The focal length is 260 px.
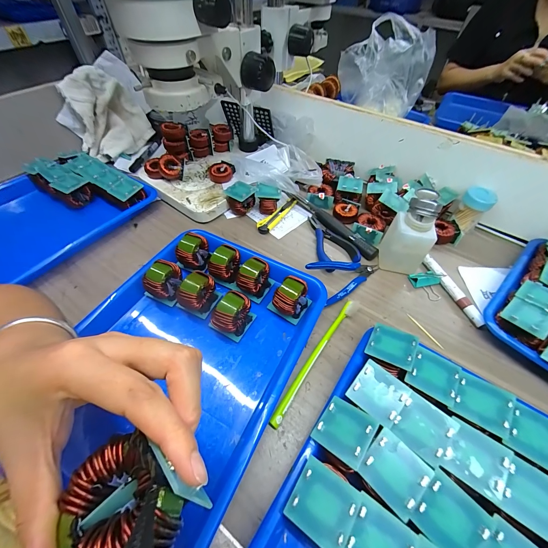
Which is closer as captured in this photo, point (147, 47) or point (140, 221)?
point (147, 47)

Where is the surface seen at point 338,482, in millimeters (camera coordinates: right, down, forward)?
(51, 166, 204)

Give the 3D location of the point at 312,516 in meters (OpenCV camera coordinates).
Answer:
(0.029, 0.185, 0.195)

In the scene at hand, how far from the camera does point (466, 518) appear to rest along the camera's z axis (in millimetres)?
197

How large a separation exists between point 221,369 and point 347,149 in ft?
1.613

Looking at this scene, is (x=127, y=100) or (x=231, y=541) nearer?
(x=231, y=541)

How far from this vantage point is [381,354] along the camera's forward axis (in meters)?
0.278

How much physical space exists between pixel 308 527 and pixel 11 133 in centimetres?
83.2

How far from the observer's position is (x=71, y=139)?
0.580 m

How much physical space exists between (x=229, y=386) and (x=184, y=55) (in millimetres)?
430

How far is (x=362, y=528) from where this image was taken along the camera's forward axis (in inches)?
7.53

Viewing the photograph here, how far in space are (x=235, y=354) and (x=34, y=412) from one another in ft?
0.706

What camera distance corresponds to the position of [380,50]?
0.581 metres

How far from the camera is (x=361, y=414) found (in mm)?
237

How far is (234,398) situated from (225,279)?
158 mm

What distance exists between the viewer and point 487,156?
16.48 inches

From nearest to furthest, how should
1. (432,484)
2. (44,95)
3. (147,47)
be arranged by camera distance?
(432,484) → (147,47) → (44,95)

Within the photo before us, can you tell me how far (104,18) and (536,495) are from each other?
1675 millimetres

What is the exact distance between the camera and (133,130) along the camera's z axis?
61.2 cm

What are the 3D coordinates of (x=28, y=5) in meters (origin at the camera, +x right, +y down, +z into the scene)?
(-0.885, -0.972, 0.928)

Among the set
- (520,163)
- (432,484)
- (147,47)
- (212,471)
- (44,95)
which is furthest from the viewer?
(44,95)

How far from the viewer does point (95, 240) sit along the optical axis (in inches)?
16.68

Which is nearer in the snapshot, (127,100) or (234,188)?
(234,188)
